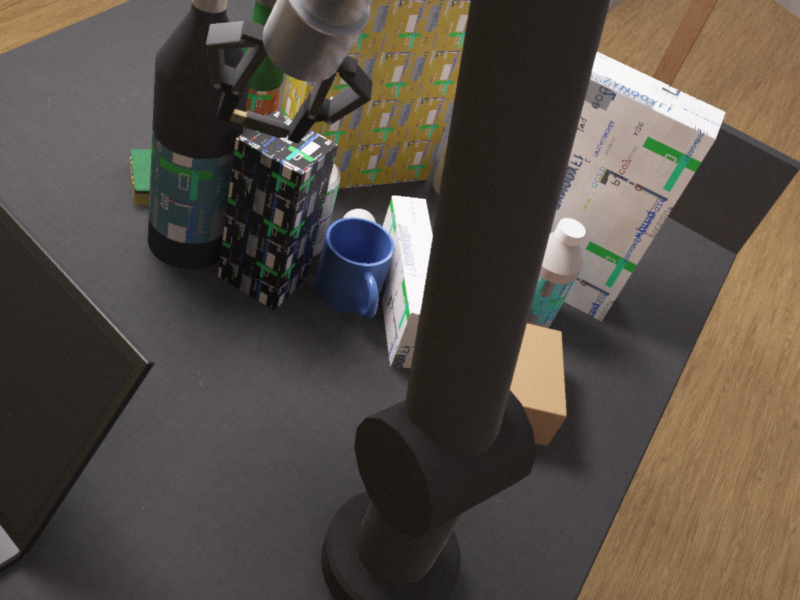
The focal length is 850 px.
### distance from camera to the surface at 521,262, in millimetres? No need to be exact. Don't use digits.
four hundred ninety millimetres

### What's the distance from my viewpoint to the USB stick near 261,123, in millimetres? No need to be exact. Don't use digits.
seven hundred four millimetres

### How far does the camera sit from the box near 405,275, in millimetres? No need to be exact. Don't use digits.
eight hundred eighty-five millimetres

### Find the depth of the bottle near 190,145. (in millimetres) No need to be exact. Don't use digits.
eight hundred fifteen millimetres

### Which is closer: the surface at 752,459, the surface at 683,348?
the surface at 683,348

